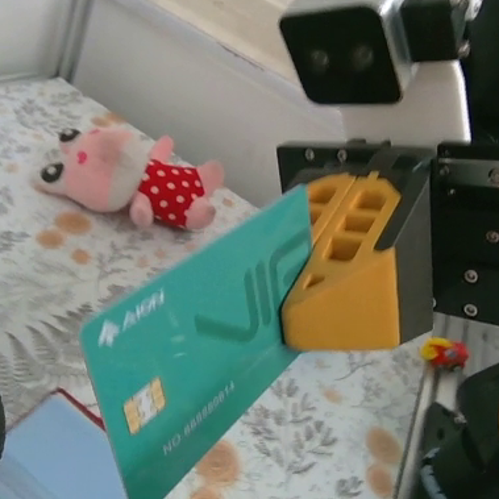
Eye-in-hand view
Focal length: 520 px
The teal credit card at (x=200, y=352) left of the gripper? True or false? True.
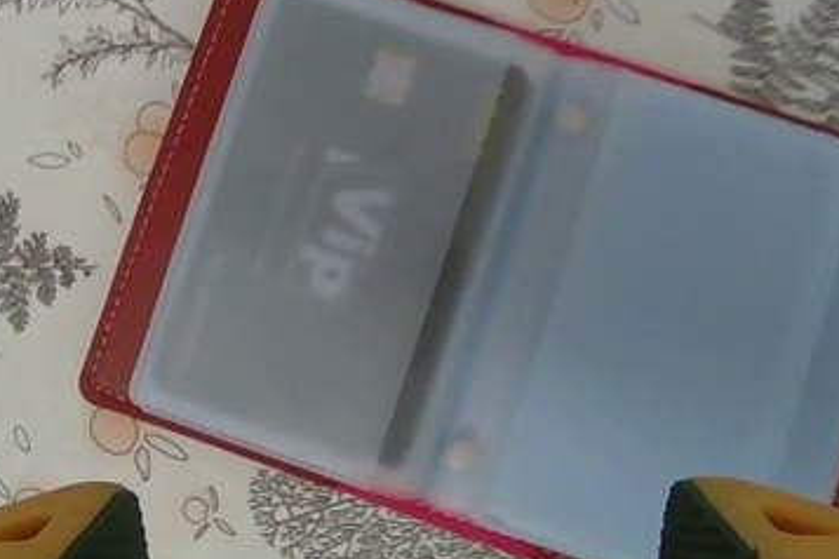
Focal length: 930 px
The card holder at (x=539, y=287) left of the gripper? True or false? False.
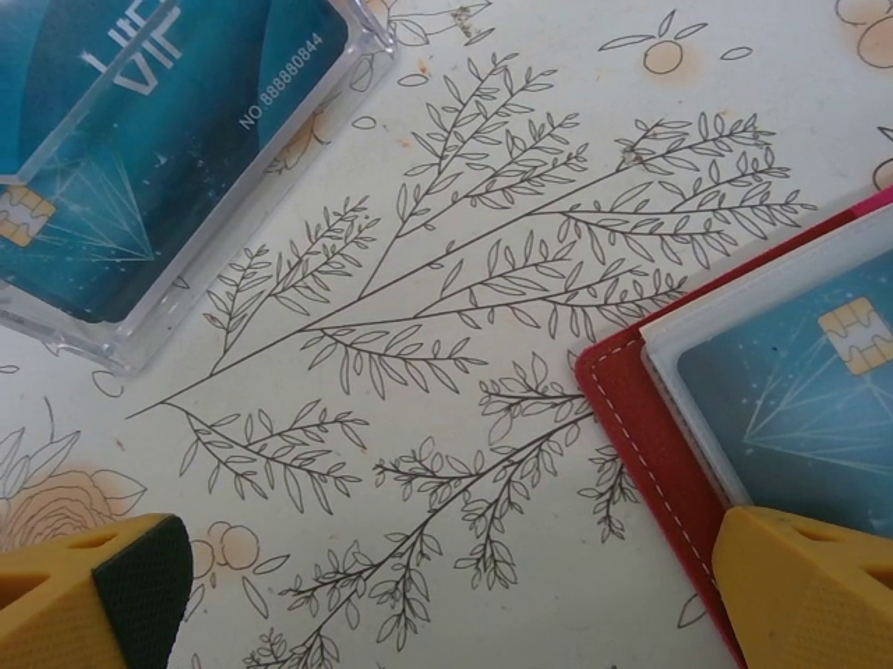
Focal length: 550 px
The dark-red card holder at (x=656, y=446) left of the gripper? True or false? False.
